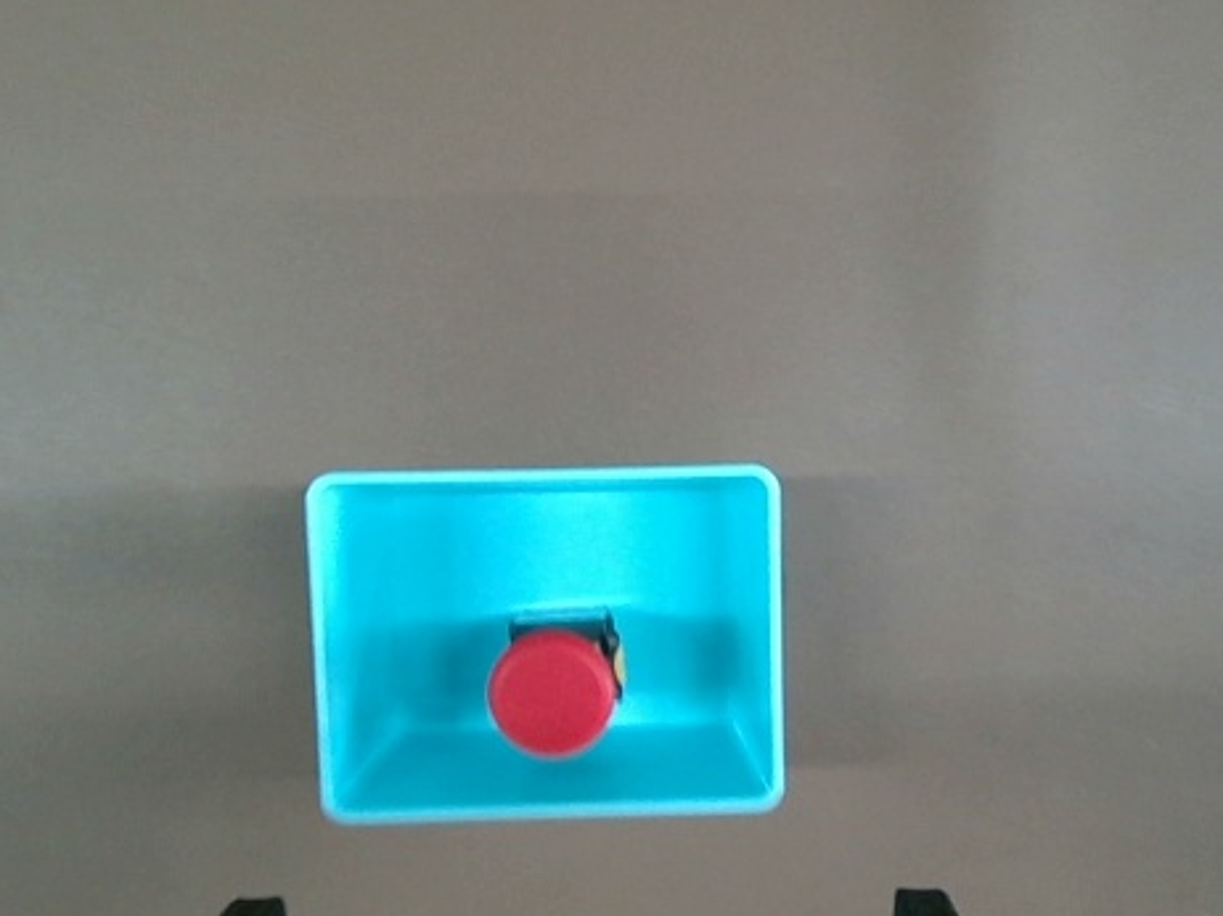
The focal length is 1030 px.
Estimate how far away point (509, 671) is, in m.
0.304
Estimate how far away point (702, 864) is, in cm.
39.3
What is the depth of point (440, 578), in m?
0.379
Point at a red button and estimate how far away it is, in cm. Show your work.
Pixel: (551, 684)
Edges: (524, 750), (581, 636)
Apparent size = √((581 − 524)² + (750 − 636)²) = 127 px
True size ≈ 3.8 cm
Depth = focal length × true size ÷ apparent size = 1030 × 3.8 ÷ 127 = 30.8 cm
